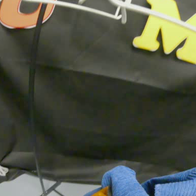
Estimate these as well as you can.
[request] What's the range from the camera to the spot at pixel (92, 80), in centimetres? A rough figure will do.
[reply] 70
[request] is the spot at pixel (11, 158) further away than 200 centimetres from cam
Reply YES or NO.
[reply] NO
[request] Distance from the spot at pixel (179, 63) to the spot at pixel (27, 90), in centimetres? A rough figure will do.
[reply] 71
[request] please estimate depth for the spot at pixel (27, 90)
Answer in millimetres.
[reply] 753
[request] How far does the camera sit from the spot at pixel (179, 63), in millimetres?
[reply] 616
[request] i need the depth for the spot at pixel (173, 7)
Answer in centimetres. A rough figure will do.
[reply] 50
